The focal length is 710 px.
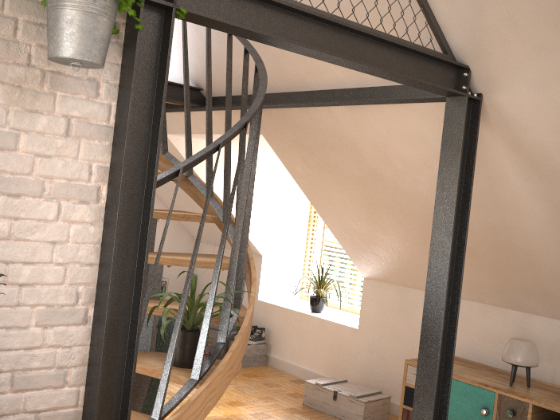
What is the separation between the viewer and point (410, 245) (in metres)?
5.42

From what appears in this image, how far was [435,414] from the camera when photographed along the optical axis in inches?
149

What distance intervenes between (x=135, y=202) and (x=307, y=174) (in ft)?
10.2

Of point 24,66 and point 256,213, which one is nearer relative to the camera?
point 24,66

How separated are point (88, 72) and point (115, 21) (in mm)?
213

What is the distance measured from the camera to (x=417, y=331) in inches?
232

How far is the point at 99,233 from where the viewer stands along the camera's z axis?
2.48 metres

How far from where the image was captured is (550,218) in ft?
13.7

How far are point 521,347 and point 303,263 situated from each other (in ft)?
11.4

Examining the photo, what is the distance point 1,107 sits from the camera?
223 centimetres

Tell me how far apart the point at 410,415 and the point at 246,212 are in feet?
7.96

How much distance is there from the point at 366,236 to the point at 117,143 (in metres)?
3.55

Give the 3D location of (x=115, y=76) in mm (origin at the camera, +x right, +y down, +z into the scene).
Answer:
(-578, -469, 2464)

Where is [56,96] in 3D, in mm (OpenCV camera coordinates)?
(-743, -376, 2336)

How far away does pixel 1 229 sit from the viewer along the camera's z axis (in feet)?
7.41

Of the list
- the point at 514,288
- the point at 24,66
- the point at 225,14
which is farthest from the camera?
the point at 514,288

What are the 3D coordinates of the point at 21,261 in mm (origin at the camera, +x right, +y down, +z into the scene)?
(-844, 166, 2310)

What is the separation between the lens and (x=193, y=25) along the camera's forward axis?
488cm

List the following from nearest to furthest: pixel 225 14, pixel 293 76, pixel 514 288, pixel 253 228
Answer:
pixel 225 14, pixel 293 76, pixel 514 288, pixel 253 228

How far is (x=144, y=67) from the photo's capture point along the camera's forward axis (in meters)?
2.49

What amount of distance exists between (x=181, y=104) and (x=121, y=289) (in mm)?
3194

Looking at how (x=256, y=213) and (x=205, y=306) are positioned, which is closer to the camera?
(x=205, y=306)

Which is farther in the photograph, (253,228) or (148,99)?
(253,228)
